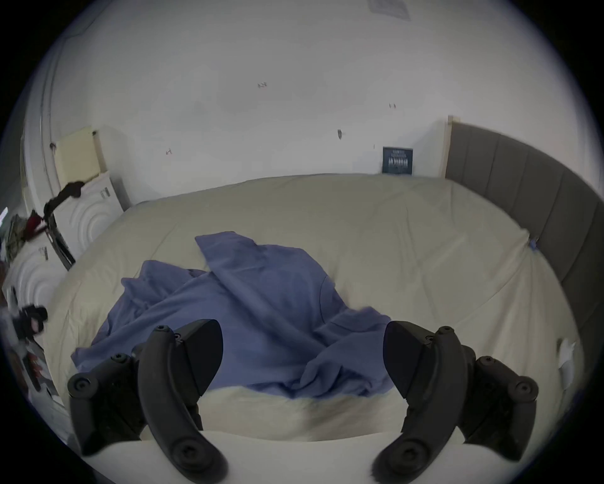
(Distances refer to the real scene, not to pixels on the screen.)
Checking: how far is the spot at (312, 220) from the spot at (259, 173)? The 3D distance between the spot at (312, 220) and the spot at (259, 173) comes to 57.6 cm.
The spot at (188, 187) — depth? The estimated depth of the spot at (188, 187) from the camera is 96.0 cm.
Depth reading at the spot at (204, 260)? The spot at (204, 260) is at a depth of 38.9 cm.
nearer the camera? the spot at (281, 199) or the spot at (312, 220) Comparing the spot at (281, 199) with the spot at (312, 220), the nearer to the camera is the spot at (312, 220).
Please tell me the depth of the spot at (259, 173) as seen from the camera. The range from the camera to the spot at (259, 173) is 89.1 cm.
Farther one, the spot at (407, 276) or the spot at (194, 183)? Seen from the camera, of the spot at (407, 276) and the spot at (194, 183) the further one is the spot at (194, 183).
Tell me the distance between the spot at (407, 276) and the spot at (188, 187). The distance separating the spot at (407, 276) and the spot at (188, 187) is roughly 121.1 cm.
